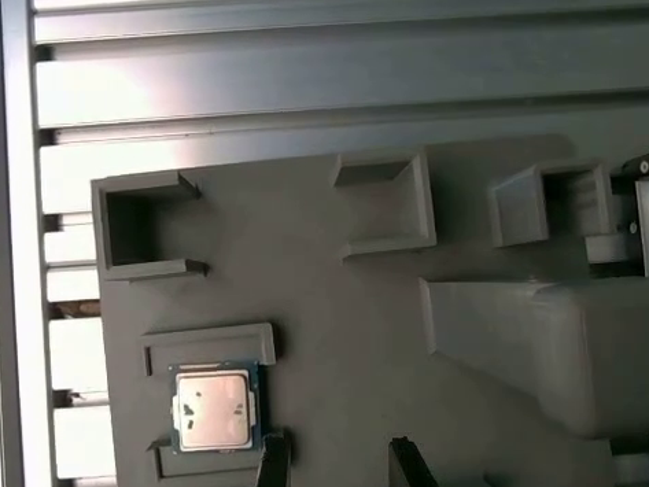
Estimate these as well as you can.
[request] between the tall grey block at (565, 342) and the cpu at (211, 410) which is further from camera
Answer in a sentence.
[reply] Seen from the camera, of the tall grey block at (565, 342) and the cpu at (211, 410) the further one is the cpu.
[request] what is distance of the grey holder tray at (332, 313) to the camera
Report lengths in cm. Answer in a sentence.
[reply] The grey holder tray at (332, 313) is at a depth of 23.9 cm.
[request] At what distance from the camera does point (593, 291) appear in cm? Answer in a sentence.
[reply] The distance from the camera to point (593, 291) comes out to 10.6 cm.
[request] What depth does the camera see point (530, 109) at in cm? Answer in a sentence.
[reply] The depth at point (530, 109) is 25.7 cm.
[request] Where along the depth axis is point (66, 135), counting from the camera in cm? Answer in a sentence.
[reply] Seen from the camera, point (66, 135) lies at a depth of 24.9 cm.
[request] need distance the cpu at (211, 410) to the tall grey block at (565, 342)
Report lengths in cm. Answer in a sentence.
[reply] The direct distance between the cpu at (211, 410) and the tall grey block at (565, 342) works out to 15.7 cm.
